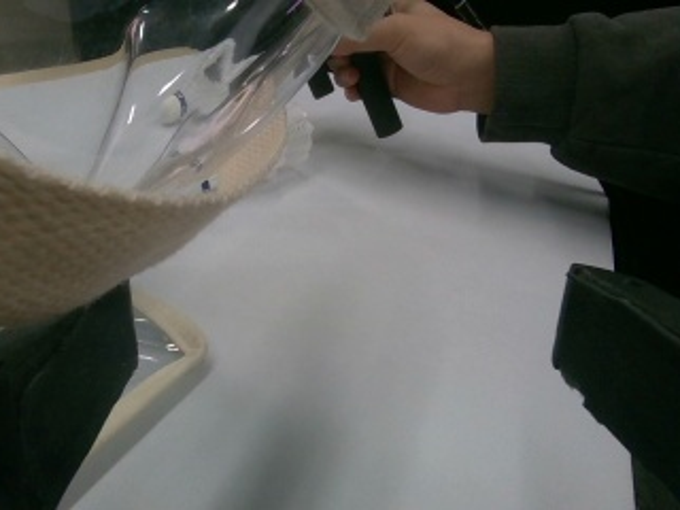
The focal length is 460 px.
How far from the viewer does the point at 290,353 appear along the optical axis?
0.640ft

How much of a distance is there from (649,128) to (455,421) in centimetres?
26.8

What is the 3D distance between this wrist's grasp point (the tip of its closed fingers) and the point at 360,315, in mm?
114

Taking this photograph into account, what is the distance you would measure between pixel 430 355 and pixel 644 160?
0.24m

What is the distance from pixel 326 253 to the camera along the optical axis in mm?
262

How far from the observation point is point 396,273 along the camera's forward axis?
0.858 ft

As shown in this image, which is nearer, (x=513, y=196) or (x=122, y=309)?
(x=122, y=309)

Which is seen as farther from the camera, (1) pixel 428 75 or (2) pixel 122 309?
(1) pixel 428 75

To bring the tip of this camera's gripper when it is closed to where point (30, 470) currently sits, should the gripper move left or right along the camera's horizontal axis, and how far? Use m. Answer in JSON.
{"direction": "left", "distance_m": 0.038}

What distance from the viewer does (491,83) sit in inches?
13.63

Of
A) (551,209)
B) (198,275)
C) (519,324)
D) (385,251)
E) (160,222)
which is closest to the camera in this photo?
(160,222)

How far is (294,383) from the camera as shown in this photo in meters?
0.18

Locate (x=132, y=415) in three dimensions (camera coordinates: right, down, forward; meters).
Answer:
(-0.069, 0.054, 0.147)

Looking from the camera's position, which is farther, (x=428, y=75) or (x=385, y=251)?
(x=428, y=75)

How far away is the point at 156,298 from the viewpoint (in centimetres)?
19.8

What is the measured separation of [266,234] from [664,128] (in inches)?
10.94

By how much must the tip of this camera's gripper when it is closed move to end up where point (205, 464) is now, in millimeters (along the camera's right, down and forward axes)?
(-43, 61, 33)

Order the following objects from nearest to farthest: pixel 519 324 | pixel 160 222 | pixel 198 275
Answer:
pixel 160 222 < pixel 198 275 < pixel 519 324

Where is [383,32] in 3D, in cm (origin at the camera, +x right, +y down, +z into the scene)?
(2.9, -15.4, 32.3)

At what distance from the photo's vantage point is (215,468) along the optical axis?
14.7 cm

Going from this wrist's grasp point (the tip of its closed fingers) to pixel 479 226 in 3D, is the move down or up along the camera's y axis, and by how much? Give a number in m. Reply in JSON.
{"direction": "up", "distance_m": 0.027}

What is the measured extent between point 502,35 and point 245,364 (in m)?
0.29

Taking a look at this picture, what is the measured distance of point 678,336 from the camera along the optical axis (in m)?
0.07

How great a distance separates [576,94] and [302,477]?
31.3cm

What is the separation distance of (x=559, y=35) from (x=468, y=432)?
28.7cm

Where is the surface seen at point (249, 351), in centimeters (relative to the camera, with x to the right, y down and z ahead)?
(-3.8, 4.1, 19.1)

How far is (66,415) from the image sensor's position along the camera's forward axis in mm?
63
